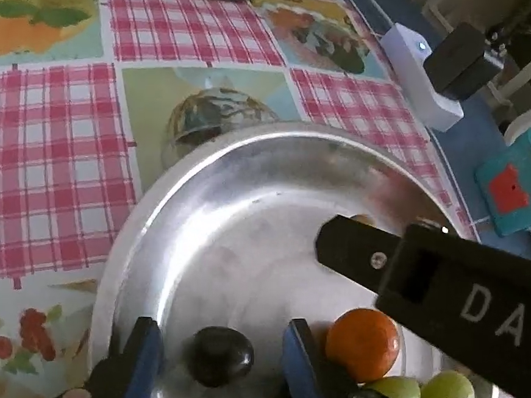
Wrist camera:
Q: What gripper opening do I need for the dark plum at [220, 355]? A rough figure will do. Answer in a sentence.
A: To grasp the dark plum at [220, 355], the gripper must open about 3 cm.
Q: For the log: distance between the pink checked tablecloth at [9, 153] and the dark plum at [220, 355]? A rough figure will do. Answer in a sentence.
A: The distance from the pink checked tablecloth at [9, 153] to the dark plum at [220, 355] is 14 cm.
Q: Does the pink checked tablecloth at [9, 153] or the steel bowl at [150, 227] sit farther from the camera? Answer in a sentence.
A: Ranking the pink checked tablecloth at [9, 153] and the steel bowl at [150, 227] by depth, the farther comes out as the pink checked tablecloth.
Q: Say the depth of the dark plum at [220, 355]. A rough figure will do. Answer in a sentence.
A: Looking through the camera, the dark plum at [220, 355] is about 15 cm away.
